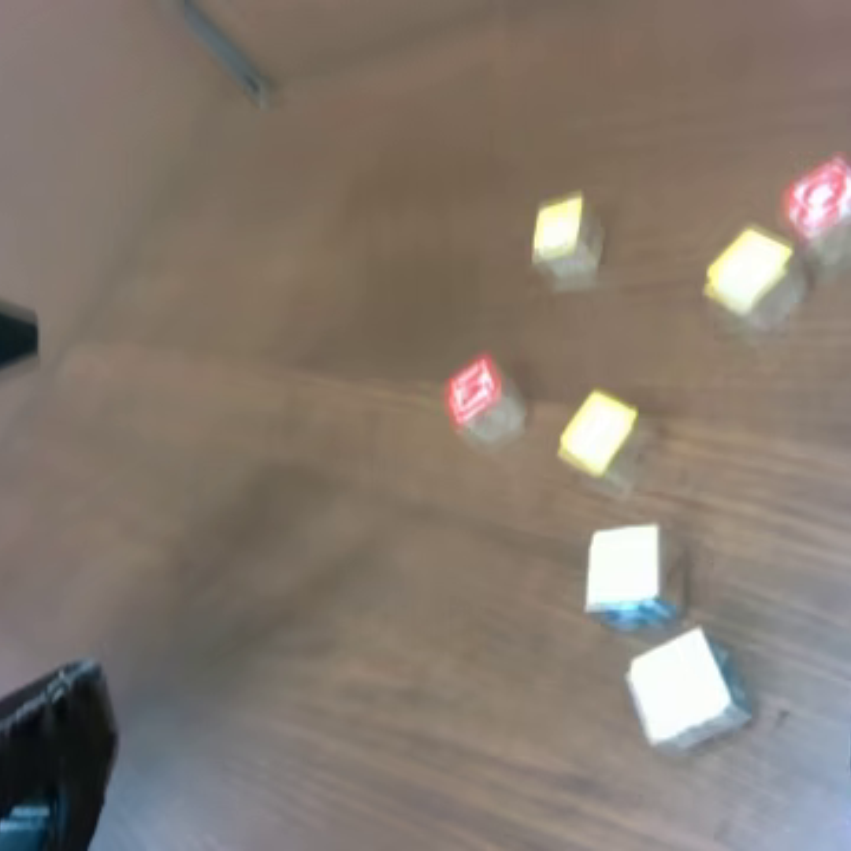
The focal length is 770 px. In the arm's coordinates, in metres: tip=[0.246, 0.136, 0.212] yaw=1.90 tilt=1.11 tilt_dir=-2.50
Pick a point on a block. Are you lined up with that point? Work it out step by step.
Block: pixel (684, 677)
Where the gripper would land if lowered straight down: (843, 849)
Offset right in the image ≈ -0.037 m
Offset up in the image ≈ 0.055 m
Image right, in the arm's axes = (cos(yaw), sin(yaw)) = (cos(1.90), sin(1.90)) = (-0.323, 0.946)
Image up, in the arm's axes = (-sin(yaw), cos(yaw)) = (-0.946, -0.323)
Move = offset right × image right + offset up × image up = -0.037 × (-0.323, 0.946) + 0.055 × (-0.946, -0.323) = (-0.040, -0.053) m
New position = tip + move = (0.246, 0.136) + (-0.040, -0.053) = (0.206, 0.083) m
Distance to move = √((-0.040)² + (-0.053)²) = 0.066 m
Lined up (within 0.02 m)? 0.066 ≥ 0.02, so no
